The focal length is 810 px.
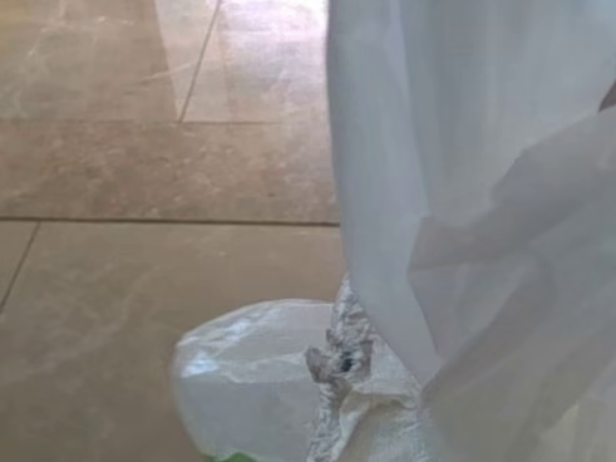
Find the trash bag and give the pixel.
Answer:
[586,232]

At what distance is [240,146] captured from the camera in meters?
1.295

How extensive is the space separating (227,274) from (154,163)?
275mm

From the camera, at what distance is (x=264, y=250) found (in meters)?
1.111

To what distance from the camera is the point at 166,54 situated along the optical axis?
1517mm

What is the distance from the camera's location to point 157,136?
1.320 m

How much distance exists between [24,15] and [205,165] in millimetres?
629

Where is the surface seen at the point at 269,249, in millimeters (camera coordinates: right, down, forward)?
(-52, 27, 1111)

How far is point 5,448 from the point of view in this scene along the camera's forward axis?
2.889ft

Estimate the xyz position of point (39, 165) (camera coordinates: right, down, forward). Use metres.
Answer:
(-0.403, -0.095, 1.275)

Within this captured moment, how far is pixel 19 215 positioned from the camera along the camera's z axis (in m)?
1.186

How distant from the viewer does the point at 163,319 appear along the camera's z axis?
1.019m

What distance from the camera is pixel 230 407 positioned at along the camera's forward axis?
26.5cm
